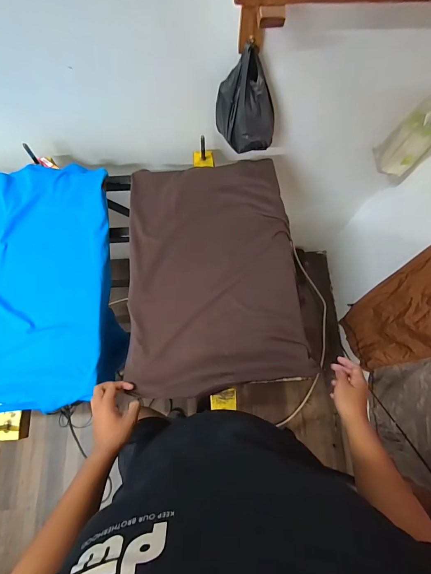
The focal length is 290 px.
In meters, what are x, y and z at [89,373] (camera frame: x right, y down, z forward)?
(-0.287, 0.198, 0.639)

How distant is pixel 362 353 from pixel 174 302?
3.110 ft

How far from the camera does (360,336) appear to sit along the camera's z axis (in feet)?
4.17

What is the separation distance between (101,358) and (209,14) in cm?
110.4

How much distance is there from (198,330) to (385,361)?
0.85 m

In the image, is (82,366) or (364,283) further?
(364,283)

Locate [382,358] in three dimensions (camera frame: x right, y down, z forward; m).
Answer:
(0.653, 0.286, 1.146)

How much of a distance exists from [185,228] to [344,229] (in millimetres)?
1020

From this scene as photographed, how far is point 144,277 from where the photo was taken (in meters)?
0.72

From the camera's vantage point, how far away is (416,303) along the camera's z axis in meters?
0.97

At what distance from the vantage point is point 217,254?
0.76 m

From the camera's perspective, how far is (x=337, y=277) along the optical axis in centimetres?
155.3

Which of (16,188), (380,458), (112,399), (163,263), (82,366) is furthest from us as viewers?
(16,188)

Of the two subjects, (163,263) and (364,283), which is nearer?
(163,263)

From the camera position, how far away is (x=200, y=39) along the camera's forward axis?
3.449 ft

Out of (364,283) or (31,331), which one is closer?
(31,331)

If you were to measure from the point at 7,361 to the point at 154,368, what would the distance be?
33.0 centimetres

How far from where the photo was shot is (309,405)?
1.40 m

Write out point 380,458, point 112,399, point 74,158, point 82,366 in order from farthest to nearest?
point 74,158 > point 82,366 > point 112,399 > point 380,458

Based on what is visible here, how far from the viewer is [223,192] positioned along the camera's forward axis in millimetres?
770

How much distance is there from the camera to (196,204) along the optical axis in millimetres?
762

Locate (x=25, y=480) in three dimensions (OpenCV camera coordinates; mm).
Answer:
(-887, 906, 1271)

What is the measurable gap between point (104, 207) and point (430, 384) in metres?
1.10
